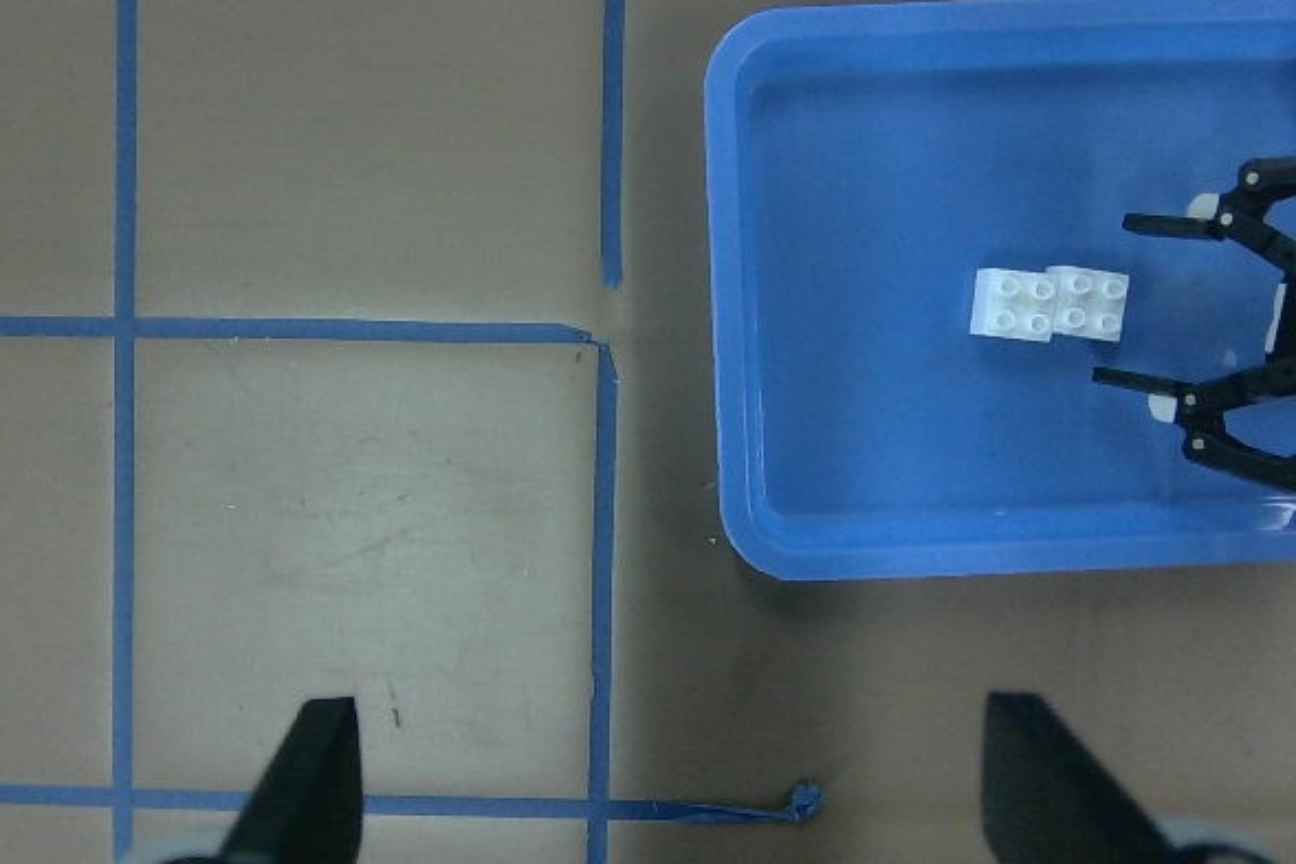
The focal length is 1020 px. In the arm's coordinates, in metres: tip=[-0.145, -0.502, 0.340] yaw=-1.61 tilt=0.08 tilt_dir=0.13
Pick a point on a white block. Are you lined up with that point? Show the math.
White block: pixel (1015, 302)
Where the gripper would land: (632, 434)
Gap right in the picture ~ 0.182 m
Gap up in the picture ~ 0.064 m
Picture right, in the arm's axes = (cos(yaw), sin(yaw)) = (cos(-1.61), sin(-1.61)) = (-0.039, -0.999)
Picture up, in the arm's axes = (-sin(yaw), cos(yaw)) = (0.999, -0.039)
Move = gap right * picture right + gap up * picture up = 0.182 * (-0.039, -0.999) + 0.064 * (0.999, -0.039) = (0.057, -0.184) m
Goal = tip + move = (-0.145, -0.502) + (0.057, -0.184) = (-0.088, -0.686) m
Distance to move = sqrt(0.057**2 + (-0.184)**2) = 0.193 m
Lined up (within 0.02 m)? 0.193 >= 0.02, so no
